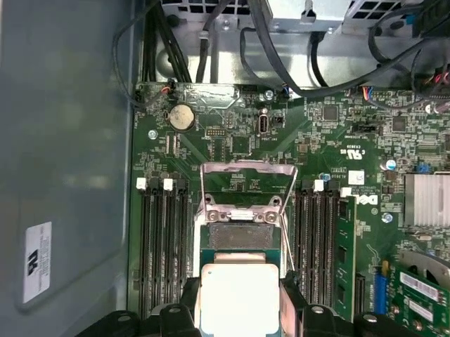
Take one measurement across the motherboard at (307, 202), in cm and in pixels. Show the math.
True size ≈ 23.0 cm
Edge pixels: (130, 199), (418, 204)
Size in pixels = sqrt((418 - 130)^2 + (204 - 199)^2) = 288 px
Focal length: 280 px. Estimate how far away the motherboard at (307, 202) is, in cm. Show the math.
Distance = focal length * true size / size in pixels = 280 * 23.0 / 288 = 22.4 cm
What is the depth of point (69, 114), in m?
0.13
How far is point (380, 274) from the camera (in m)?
0.22
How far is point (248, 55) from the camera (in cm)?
24.5
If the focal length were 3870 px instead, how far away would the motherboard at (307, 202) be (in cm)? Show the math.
Distance = focal length * true size / size in pixels = 3870 * 23.0 / 288 = 309.1 cm
